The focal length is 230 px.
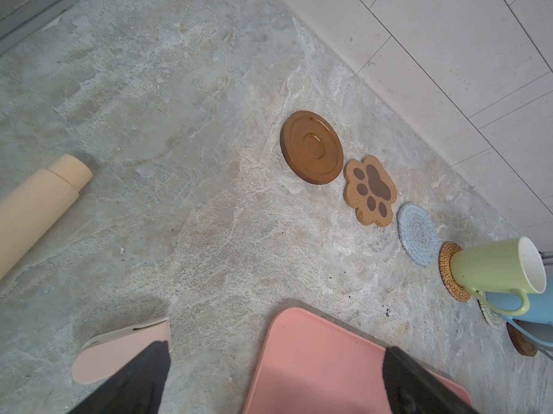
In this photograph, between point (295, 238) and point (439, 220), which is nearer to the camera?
point (295, 238)

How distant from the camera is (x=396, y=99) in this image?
51.7 centimetres

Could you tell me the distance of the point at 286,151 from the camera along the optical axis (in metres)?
0.33

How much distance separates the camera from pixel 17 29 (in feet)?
0.76

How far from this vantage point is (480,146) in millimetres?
535

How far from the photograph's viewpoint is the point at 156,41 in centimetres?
29.2

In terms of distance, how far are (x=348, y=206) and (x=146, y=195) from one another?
0.27 m

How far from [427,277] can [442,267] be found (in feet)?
0.16

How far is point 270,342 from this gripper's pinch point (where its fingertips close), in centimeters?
17.6

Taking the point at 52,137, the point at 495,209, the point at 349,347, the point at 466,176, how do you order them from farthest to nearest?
the point at 495,209 > the point at 466,176 > the point at 349,347 > the point at 52,137

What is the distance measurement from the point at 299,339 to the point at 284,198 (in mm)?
163

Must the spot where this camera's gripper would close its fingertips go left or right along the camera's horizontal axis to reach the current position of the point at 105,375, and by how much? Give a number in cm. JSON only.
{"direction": "left", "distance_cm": 12.0}

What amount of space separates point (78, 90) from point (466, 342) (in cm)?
66.2

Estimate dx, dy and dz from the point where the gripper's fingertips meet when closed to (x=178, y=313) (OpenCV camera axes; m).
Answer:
(-0.095, 0.042, 0.126)

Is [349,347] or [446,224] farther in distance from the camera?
[446,224]

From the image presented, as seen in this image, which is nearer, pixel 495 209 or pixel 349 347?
pixel 349 347

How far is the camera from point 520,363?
0.47 meters

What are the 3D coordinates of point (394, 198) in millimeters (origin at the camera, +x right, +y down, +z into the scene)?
(211, -14, 413)

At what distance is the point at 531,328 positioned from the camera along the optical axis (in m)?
0.43

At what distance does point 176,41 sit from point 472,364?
67.2 cm

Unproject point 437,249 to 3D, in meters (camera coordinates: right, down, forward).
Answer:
(0.307, 0.077, 0.436)

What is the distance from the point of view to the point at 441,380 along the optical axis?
1.107 feet

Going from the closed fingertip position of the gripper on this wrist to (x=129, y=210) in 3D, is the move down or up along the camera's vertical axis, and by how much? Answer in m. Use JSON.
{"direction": "up", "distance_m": 0.051}

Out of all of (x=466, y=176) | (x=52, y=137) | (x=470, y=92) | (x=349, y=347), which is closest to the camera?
(x=52, y=137)

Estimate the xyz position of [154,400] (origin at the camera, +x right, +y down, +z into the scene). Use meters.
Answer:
(-0.043, 0.064, 0.079)

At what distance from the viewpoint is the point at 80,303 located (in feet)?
0.63

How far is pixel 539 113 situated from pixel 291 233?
550 mm
